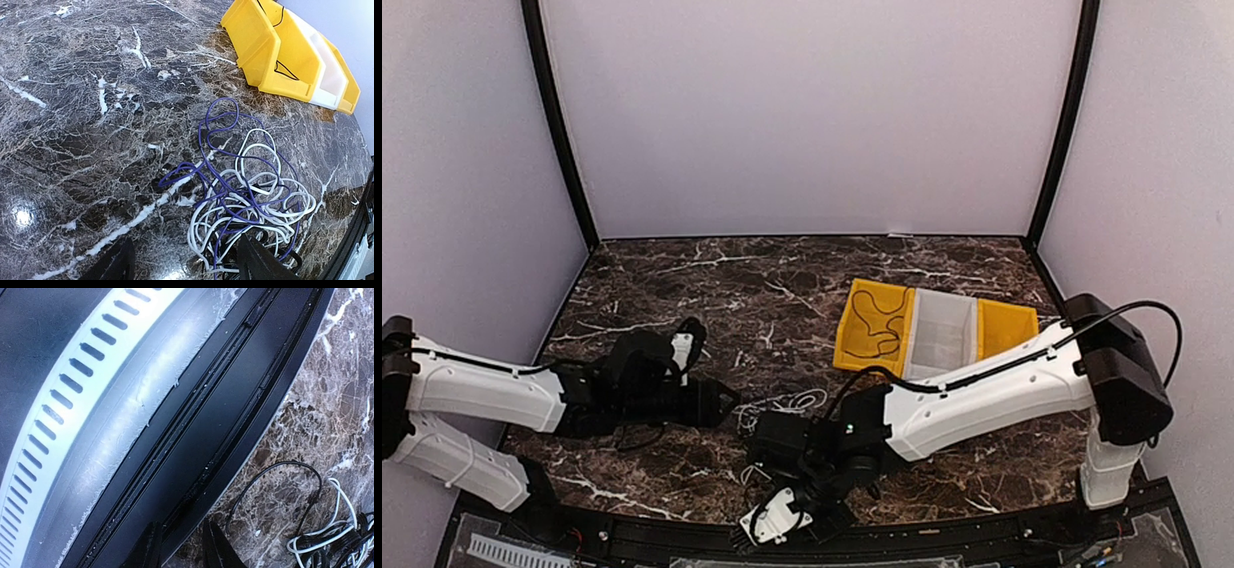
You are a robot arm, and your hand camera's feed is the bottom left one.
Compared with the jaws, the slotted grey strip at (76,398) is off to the left.
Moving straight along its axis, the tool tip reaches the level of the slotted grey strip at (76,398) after 3.5 centimeters.
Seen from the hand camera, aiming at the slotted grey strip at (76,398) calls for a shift up.
